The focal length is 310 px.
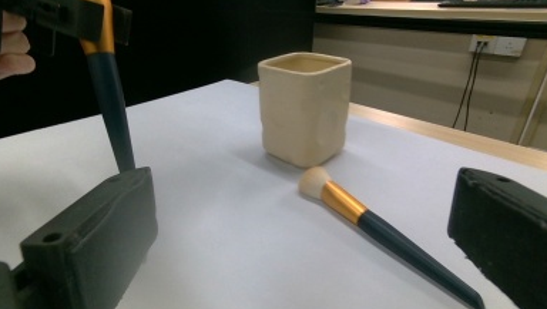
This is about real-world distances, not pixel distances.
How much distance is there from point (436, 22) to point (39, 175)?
1.092 m

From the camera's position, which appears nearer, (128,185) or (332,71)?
(128,185)

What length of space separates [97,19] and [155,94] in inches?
28.66

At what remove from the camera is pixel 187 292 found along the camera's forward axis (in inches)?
8.29

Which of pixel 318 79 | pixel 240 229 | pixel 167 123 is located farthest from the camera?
pixel 167 123

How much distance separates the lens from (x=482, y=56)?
1.218 m

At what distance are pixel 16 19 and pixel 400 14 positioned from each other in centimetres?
112.3

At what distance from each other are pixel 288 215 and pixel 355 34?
4.861 feet

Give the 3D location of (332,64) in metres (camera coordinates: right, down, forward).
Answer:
(0.066, -0.100, 0.345)

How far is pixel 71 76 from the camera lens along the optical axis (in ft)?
2.267

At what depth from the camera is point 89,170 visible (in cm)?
36.1

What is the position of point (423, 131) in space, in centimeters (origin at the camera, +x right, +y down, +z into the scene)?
(22.7, -3.4, 46.6)

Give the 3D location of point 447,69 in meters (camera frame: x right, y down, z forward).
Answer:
(0.749, -0.367, 1.319)

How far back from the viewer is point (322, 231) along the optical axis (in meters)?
0.258

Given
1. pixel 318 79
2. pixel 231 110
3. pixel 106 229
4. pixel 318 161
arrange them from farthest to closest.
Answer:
pixel 231 110 → pixel 318 161 → pixel 318 79 → pixel 106 229

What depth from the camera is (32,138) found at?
44.4 centimetres

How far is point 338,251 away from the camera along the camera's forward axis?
0.783 ft

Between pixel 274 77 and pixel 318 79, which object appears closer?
pixel 318 79

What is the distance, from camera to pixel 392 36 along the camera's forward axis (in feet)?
4.681

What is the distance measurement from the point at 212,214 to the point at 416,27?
1.020 meters

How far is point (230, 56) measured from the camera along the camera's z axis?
3.425 ft

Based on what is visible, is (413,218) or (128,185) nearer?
(128,185)

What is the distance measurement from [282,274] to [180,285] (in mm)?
73
